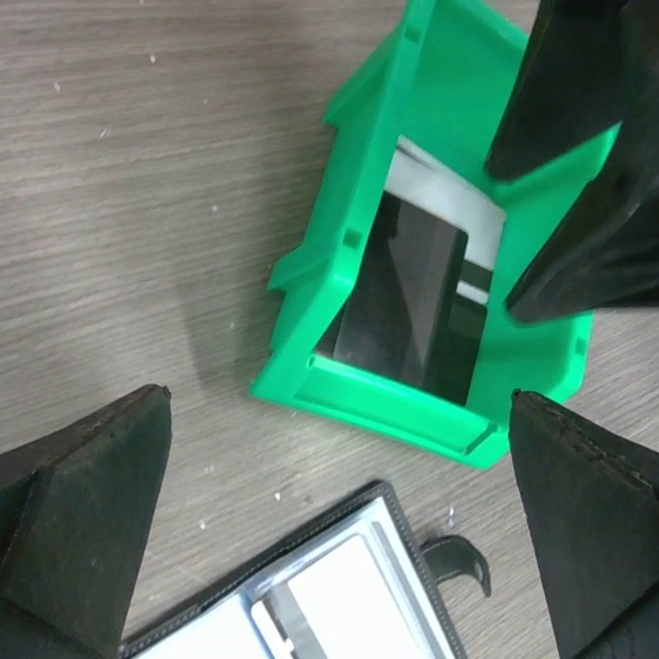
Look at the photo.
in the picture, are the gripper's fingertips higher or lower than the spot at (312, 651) Higher.
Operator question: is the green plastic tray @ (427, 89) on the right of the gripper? Yes.
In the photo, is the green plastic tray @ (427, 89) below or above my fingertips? Above.
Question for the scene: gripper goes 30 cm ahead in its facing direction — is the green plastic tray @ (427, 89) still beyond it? No.
